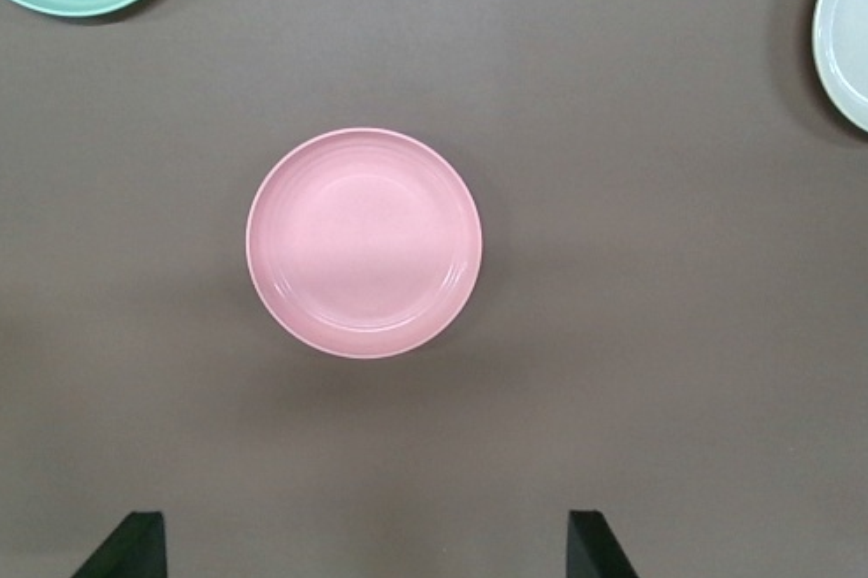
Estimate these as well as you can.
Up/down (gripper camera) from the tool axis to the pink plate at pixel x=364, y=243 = Up
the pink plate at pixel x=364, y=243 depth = 0.593 m
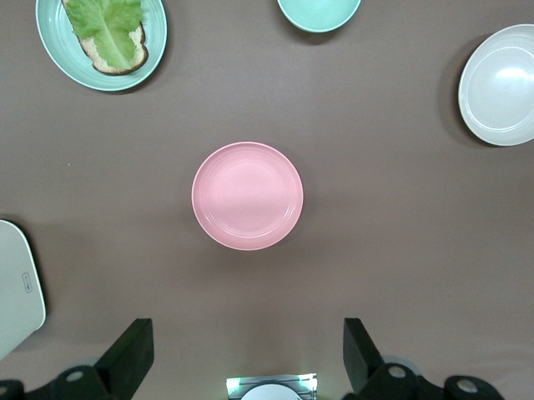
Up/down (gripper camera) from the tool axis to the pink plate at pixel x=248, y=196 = Up
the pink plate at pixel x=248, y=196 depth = 0.596 m
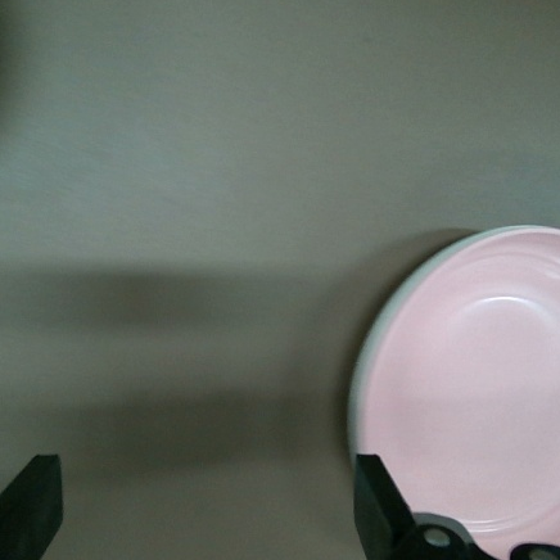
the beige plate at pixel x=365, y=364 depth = 0.264 m
